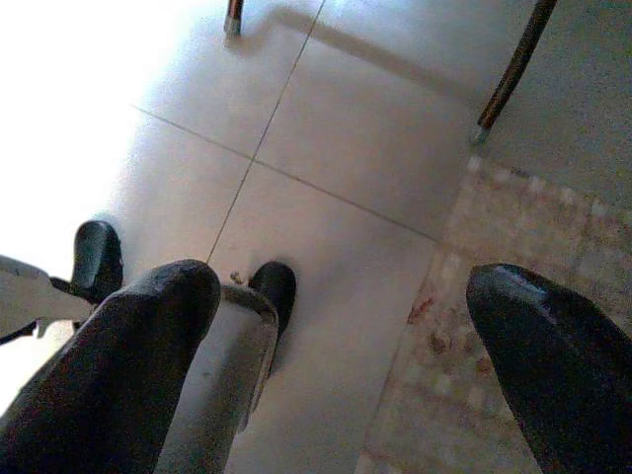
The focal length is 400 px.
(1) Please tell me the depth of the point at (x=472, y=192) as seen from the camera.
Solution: Estimated at 61.7 centimeters.
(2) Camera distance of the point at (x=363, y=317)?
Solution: Approximately 61.6 centimeters.
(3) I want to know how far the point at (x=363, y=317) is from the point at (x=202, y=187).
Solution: approx 32.5 centimeters
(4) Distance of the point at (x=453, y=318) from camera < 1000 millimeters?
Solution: Yes
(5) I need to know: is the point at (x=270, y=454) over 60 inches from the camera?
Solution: No
